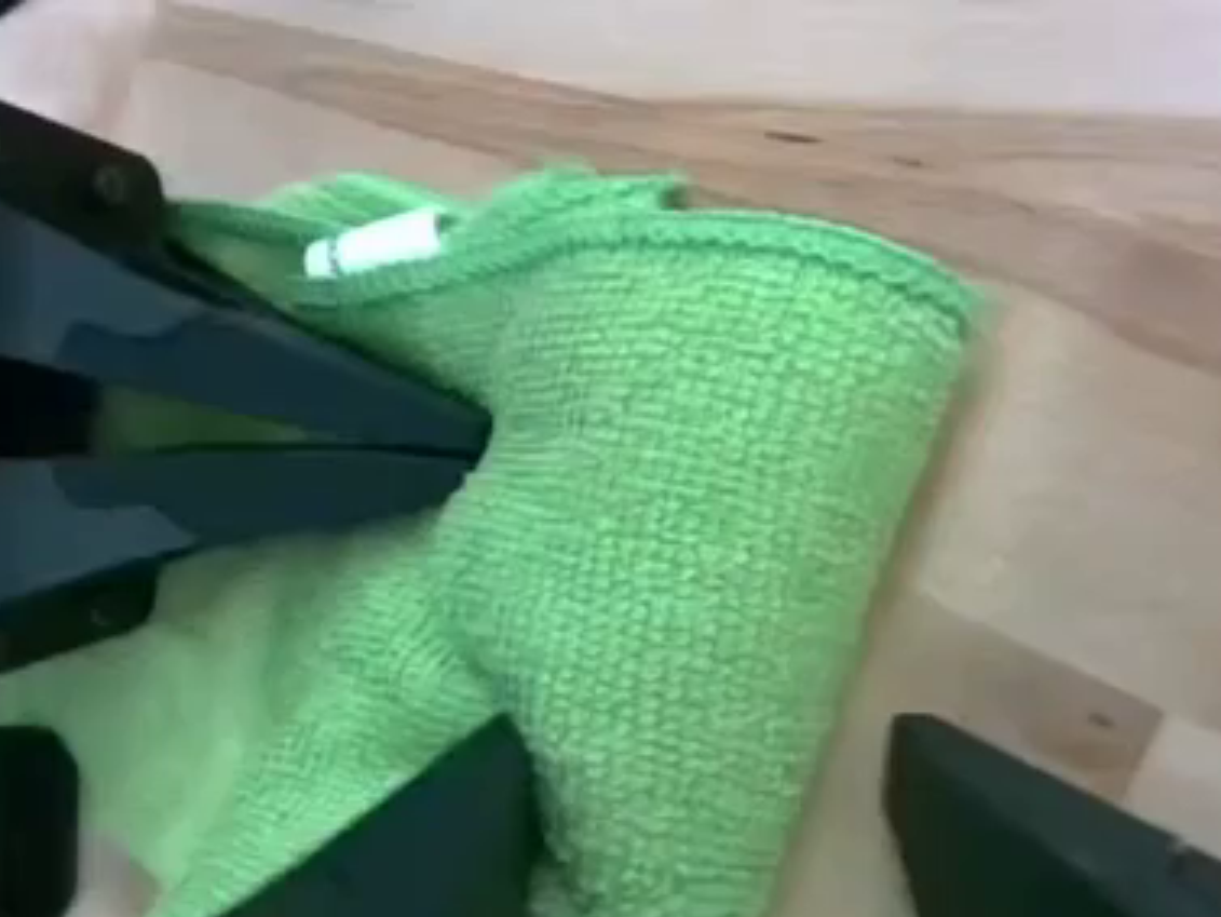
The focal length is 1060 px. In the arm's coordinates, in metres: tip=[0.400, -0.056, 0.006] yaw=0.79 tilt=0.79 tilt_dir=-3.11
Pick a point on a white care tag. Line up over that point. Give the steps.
White care tag: pixel (399, 241)
Where the gripper would land: (746, 763)
Offset right in the image: about -0.051 m
Offset up in the image: about 0.072 m
Image right, in the arm's axes = (cos(yaw), sin(yaw)) = (cos(0.79), sin(0.79)) = (0.704, 0.710)
Image up, in the arm's axes = (-sin(yaw), cos(yaw)) = (-0.710, 0.704)
Move = offset right * image right + offset up * image up = -0.051 * (0.704, 0.710) + 0.072 * (-0.710, 0.704) = (-0.087, 0.014) m
New position = tip + move = (0.400, -0.056) + (-0.087, 0.014) = (0.313, -0.042) m
Distance to move = sqrt((-0.087)^2 + 0.014^2) = 0.088 m
Already lined up (within 0.02 m)? 0.088 >= 0.02, so no
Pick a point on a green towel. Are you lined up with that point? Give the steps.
Green towel: pixel (707, 354)
Where the gripper would land: (746, 763)
Offset right in the image: about 0.005 m (measured in the arm's xy plane; from this camera angle, the point appears left of the landing spot)
Offset up in the image: about 0.039 m
Image right, in the arm's axes = (cos(yaw), sin(yaw)) = (cos(0.79), sin(0.79)) = (0.704, 0.710)
Image up, in the arm's axes = (-sin(yaw), cos(yaw)) = (-0.710, 0.704)
Move = offset right * image right + offset up * image up = 0.005 * (0.704, 0.710) + 0.039 * (-0.710, 0.704) = (-0.024, 0.031) m
New position = tip + move = (0.400, -0.056) + (-0.024, 0.031) = (0.376, -0.025) m
Distance to move = sqrt((-0.024)^2 + 0.031^2) = 0.039 m
Lined up (within 0.02 m)? 0.039 >= 0.02, so no
